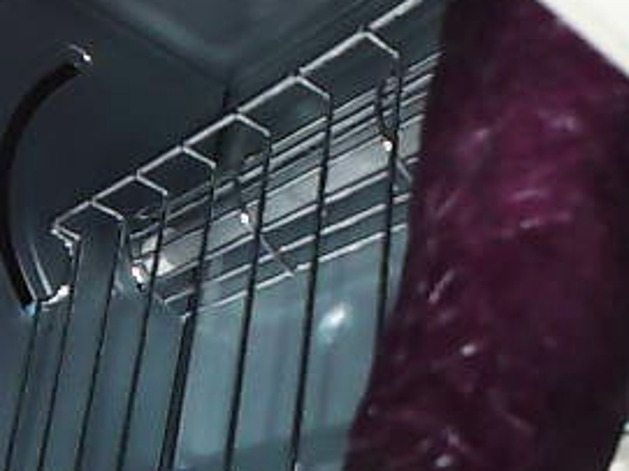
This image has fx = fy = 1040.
Tell me which of the spot at pixel (223, 249) and the dark purple eggplant at (521, 358) sits nearer to the lens.
The dark purple eggplant at (521, 358)

How far off is the dark purple eggplant at (521, 358) from the spot at pixel (606, 1)?
6.4 centimetres

Please identify which of the spot at pixel (606, 1) and the spot at pixel (77, 47) is nearest the camera.
The spot at pixel (606, 1)

Is the spot at pixel (319, 295) farther from the camera than the spot at pixel (579, 316), or is it the other way around?
The spot at pixel (319, 295)

Find the depth of the spot at pixel (286, 191).
34.8 centimetres

what is distance of the spot at pixel (606, 458) to the camera
13.1 centimetres

What is the Euclidean distance between the spot at pixel (286, 191) and the spot at pixel (606, 458)?
22.6 centimetres

